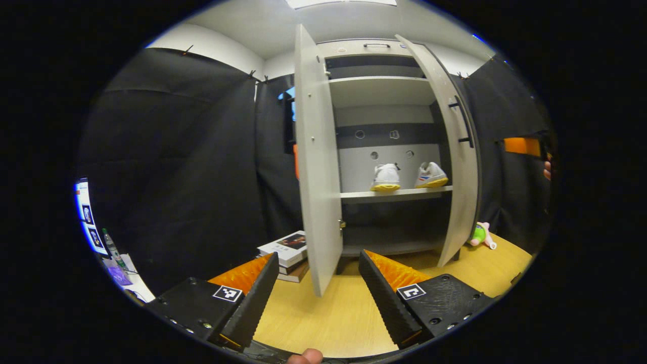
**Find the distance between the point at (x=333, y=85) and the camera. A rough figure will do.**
50 centimeters.

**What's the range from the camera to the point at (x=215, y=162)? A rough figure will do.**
71 centimeters.

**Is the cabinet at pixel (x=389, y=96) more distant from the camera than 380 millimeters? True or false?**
True.

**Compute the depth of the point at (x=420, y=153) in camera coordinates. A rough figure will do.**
65 centimeters.

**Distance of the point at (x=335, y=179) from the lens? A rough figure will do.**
46 centimeters.

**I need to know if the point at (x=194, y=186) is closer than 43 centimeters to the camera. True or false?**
False.

